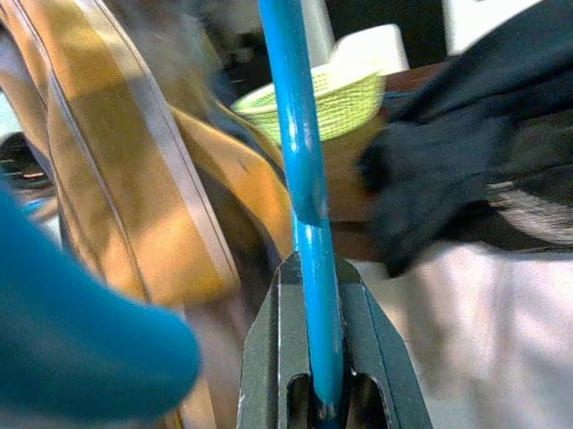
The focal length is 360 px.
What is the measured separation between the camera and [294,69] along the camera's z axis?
61 millimetres

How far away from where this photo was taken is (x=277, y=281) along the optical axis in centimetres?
8.4

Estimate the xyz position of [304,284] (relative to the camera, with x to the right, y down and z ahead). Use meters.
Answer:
(0.003, 0.013, 0.064)

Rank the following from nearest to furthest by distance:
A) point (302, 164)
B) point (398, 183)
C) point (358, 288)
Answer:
point (302, 164)
point (358, 288)
point (398, 183)

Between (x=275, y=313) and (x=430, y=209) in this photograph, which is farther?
(x=430, y=209)

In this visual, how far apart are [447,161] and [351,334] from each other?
237mm

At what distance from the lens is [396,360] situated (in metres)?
0.068

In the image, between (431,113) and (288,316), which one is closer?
(288,316)

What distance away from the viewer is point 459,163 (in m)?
0.262

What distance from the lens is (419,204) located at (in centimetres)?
27.8

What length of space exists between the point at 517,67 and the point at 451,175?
92mm

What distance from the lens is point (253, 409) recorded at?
6.3cm

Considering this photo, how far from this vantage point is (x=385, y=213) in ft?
1.002

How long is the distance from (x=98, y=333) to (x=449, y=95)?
1.043ft

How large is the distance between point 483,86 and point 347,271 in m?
0.264

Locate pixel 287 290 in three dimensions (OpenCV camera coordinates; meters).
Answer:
(0.001, 0.018, 0.081)

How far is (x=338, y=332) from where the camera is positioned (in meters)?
0.064

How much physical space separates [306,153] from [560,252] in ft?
0.755

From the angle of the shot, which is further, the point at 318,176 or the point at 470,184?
the point at 470,184

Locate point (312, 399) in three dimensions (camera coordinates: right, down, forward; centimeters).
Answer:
(0.5, 3.4, 6.6)

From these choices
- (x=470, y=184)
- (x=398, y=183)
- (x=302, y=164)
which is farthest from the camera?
(x=398, y=183)

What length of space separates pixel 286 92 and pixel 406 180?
0.257 meters

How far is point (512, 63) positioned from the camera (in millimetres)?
268
